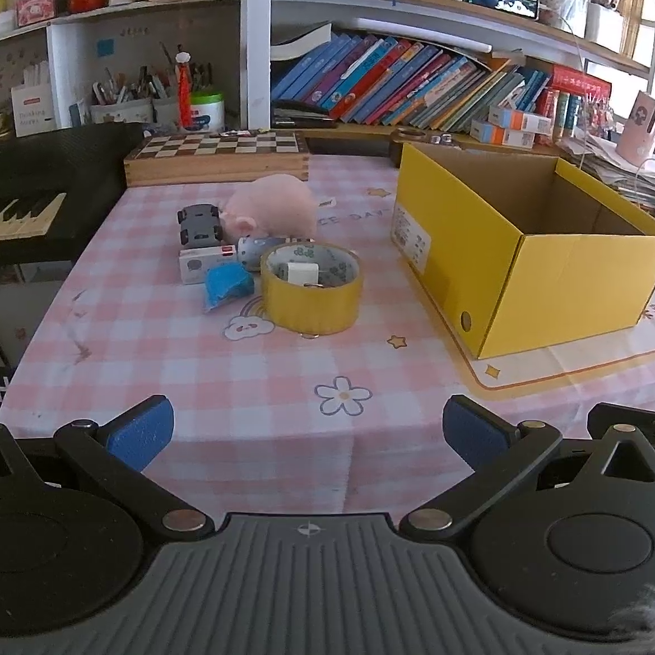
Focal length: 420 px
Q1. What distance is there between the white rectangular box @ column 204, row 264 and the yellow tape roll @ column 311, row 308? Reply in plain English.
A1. The segment joining the white rectangular box @ column 204, row 264 and the yellow tape roll @ column 311, row 308 has a length of 121 millimetres.

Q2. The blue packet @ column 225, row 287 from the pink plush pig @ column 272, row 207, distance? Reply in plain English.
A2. distance from the blue packet @ column 225, row 287 to the pink plush pig @ column 272, row 207 is roughly 107 millimetres

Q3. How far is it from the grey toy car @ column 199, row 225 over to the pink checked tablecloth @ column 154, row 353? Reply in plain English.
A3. Measured point to point, the grey toy car @ column 199, row 225 and the pink checked tablecloth @ column 154, row 353 are 150 millimetres apart.

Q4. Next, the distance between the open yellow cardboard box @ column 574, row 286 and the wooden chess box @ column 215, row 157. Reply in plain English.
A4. In the real scene, the open yellow cardboard box @ column 574, row 286 and the wooden chess box @ column 215, row 157 are separated by 502 millimetres, point to point.

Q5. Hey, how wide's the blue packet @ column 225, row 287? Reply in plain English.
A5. The estimated width of the blue packet @ column 225, row 287 is 44 millimetres.

